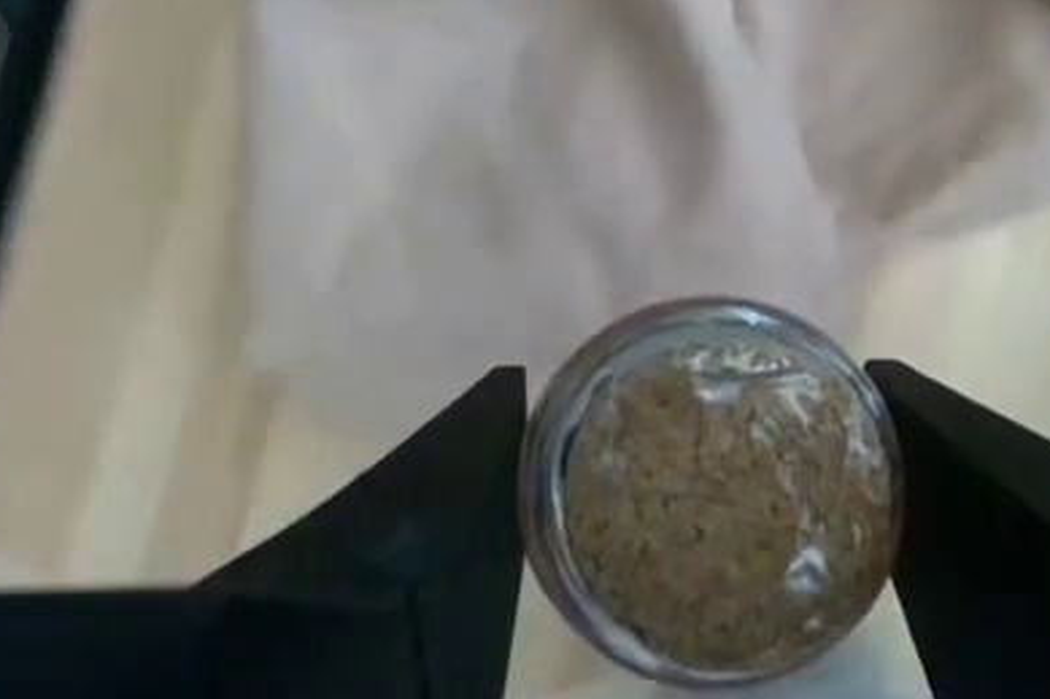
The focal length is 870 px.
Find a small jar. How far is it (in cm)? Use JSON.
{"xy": [711, 449], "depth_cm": 8.2}
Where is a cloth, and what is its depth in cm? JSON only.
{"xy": [676, 58], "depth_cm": 19.7}
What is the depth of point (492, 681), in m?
0.083
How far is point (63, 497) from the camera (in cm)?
24.9
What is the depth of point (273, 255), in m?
0.204
